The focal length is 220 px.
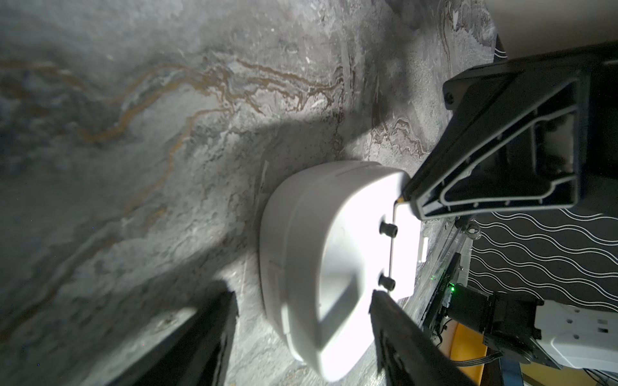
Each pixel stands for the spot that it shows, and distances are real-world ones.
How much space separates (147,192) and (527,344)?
0.536 meters

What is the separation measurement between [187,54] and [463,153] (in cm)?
13.5

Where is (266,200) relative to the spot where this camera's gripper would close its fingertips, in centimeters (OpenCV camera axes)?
(-1.8, -4.3, 0.4)

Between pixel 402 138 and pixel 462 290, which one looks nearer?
pixel 402 138

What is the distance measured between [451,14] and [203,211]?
0.297 meters

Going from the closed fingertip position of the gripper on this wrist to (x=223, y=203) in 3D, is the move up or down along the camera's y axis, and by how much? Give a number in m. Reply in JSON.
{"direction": "up", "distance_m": 0.043}

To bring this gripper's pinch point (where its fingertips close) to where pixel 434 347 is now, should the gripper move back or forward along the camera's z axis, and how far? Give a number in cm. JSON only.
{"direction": "back", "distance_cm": 2.7}

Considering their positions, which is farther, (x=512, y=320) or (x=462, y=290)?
(x=462, y=290)

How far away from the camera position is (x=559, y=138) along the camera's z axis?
11.9 cm

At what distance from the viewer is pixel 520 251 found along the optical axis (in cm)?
60.6

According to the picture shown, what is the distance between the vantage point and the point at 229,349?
89 millimetres

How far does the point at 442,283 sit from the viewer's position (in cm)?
42.5

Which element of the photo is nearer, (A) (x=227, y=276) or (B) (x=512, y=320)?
(A) (x=227, y=276)

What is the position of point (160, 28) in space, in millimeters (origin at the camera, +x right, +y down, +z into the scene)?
(-42, -43, 63)

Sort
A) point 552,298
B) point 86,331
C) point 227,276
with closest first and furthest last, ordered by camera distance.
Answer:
point 86,331 → point 227,276 → point 552,298

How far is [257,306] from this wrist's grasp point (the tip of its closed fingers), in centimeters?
2.6

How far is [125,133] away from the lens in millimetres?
62

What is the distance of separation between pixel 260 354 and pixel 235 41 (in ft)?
0.447

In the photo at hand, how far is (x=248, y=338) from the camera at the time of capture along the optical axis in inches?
4.14

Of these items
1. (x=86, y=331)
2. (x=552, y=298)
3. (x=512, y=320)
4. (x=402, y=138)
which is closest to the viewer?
(x=86, y=331)

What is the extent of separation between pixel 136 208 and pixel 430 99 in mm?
249

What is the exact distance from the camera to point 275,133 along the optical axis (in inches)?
3.81

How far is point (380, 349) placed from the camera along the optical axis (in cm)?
8.4

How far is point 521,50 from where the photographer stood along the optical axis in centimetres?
12.3

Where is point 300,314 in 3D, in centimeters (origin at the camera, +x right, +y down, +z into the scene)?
(-0.1, 4.7, 8.3)

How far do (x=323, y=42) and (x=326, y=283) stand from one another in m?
0.104

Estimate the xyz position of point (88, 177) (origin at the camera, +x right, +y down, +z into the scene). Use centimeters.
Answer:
(-5.8, -0.1, 5.8)
